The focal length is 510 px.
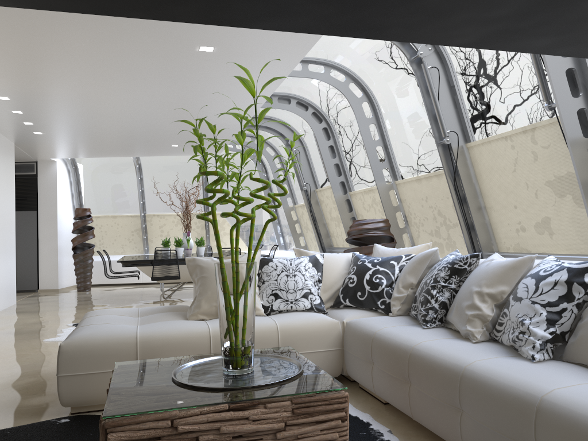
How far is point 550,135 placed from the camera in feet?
13.2

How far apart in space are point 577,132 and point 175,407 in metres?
3.26

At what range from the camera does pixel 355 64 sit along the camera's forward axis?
6.21 m

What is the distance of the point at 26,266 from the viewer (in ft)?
36.9

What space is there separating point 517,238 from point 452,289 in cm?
205

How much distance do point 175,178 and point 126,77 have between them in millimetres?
6822

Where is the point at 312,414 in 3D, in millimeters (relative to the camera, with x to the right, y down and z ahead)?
(75, 784, 2055)

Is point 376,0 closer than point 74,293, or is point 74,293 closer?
point 376,0

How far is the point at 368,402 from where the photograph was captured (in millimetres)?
3199

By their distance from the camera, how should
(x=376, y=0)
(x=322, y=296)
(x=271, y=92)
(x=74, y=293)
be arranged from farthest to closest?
(x=74, y=293) > (x=271, y=92) > (x=322, y=296) > (x=376, y=0)

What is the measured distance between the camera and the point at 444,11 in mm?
245

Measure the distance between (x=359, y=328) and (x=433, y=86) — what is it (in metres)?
2.69

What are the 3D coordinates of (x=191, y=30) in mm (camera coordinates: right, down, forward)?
(-903, -1677, 4487)

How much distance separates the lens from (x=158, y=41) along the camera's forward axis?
15.5 feet

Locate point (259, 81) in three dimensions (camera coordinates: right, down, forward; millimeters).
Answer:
(-403, -1642, 6005)

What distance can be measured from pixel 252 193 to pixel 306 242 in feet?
28.1

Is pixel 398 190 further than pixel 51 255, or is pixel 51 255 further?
pixel 51 255

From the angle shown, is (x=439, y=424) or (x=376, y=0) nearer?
(x=376, y=0)

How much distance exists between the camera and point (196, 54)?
5087 millimetres

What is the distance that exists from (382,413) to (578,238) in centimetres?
230

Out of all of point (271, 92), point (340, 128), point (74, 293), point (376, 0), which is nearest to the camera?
point (376, 0)

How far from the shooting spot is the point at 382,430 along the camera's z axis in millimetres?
2705

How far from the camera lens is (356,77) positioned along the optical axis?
21.2 feet
